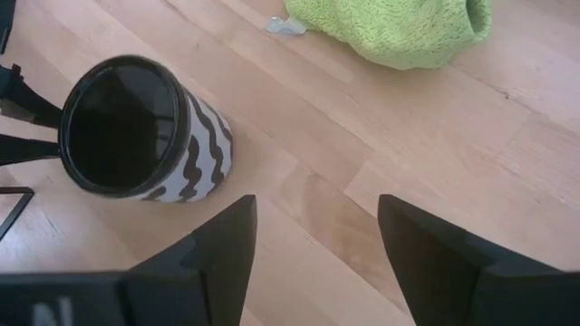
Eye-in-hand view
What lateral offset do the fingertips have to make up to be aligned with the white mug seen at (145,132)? Left by 0.109 m
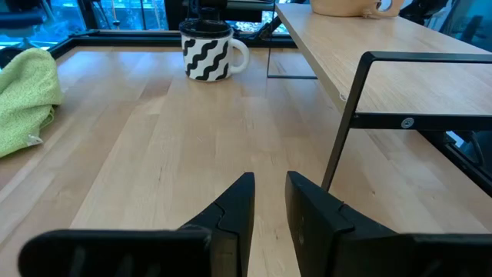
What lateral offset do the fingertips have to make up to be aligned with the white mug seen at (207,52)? Left by 0.090 m
